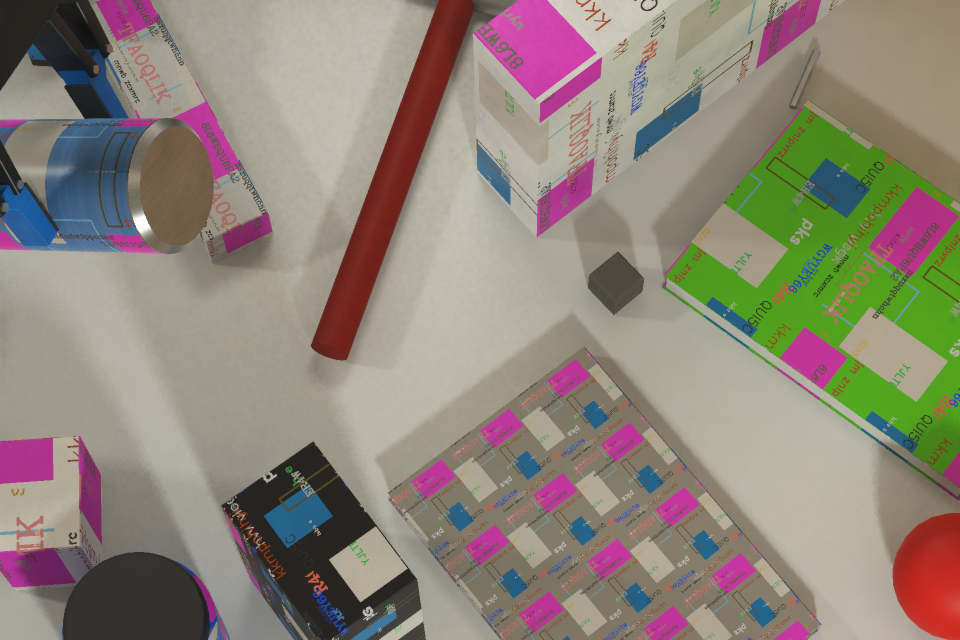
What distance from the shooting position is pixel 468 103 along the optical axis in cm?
158.5

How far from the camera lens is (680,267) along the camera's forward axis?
59.80 inches

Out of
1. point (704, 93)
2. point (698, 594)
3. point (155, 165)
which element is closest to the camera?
point (155, 165)

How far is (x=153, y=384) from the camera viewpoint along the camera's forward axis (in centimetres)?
151.7

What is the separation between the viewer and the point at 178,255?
1.549m

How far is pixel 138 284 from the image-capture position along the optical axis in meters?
1.542

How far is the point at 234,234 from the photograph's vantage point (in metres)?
1.522

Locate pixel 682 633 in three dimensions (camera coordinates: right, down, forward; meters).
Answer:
(0.122, 0.189, 1.440)

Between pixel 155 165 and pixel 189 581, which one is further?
pixel 189 581

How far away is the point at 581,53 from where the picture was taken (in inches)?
54.27

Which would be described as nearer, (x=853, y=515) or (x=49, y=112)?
(x=853, y=515)

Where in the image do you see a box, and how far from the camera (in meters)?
(49, 512), 1.399 meters

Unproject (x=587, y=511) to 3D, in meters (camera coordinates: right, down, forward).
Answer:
(0.066, 0.118, 1.468)

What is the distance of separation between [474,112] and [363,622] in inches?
16.34

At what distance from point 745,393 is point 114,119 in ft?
1.662

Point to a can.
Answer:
[113,182]

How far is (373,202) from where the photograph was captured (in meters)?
1.533

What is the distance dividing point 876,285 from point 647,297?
0.476 ft

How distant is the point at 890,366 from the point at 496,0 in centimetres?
35.6
